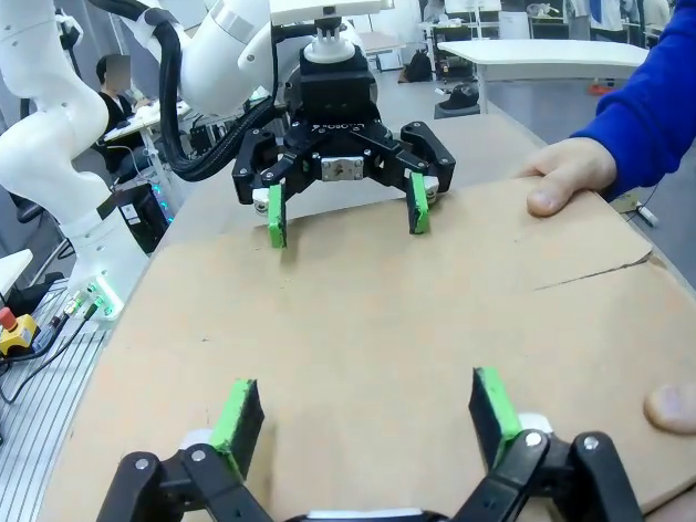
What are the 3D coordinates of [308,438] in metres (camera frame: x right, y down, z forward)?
(-0.015, 0.067, 0.140)

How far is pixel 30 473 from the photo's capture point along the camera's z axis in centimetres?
38.7

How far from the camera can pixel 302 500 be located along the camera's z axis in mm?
120

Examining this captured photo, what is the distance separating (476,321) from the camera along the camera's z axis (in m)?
0.174

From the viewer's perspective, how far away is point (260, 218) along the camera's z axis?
0.541m

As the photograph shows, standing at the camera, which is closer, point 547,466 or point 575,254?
point 547,466

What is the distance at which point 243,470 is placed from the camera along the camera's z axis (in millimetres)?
110

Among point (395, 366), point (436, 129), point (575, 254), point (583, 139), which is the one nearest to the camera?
point (395, 366)

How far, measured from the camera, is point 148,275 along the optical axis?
0.277 m

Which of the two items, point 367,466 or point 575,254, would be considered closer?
point 367,466

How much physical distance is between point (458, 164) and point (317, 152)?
340 mm

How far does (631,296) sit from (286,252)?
0.698 ft

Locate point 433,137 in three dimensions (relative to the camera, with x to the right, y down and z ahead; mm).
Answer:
(64, -93, 286)

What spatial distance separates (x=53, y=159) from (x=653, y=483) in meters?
0.729

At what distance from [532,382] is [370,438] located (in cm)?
6.7

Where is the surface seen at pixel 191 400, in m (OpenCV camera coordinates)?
(-0.071, 0.064, 0.165)

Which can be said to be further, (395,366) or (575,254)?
(575,254)

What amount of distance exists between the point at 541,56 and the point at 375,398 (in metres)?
1.485

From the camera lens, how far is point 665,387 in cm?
11.5

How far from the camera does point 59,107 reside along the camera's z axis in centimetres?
50.3

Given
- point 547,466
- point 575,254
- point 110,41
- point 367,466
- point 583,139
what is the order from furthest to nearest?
1. point 110,41
2. point 583,139
3. point 575,254
4. point 367,466
5. point 547,466

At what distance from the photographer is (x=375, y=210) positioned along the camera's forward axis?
0.293 metres

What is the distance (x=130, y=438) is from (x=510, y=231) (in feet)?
0.803
